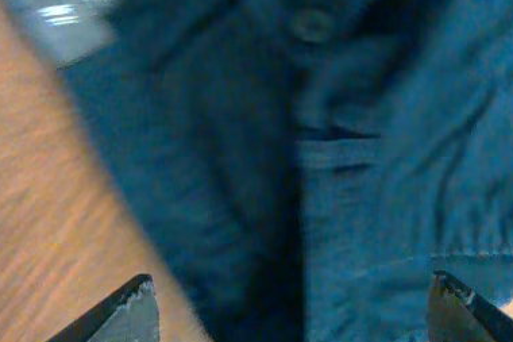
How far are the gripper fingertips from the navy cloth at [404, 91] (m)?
Approx. 0.146 m
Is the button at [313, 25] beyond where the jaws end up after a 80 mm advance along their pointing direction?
Yep
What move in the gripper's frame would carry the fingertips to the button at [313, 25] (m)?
Right by 0.010 m, up by 0.028 m, forward by 0.151 m
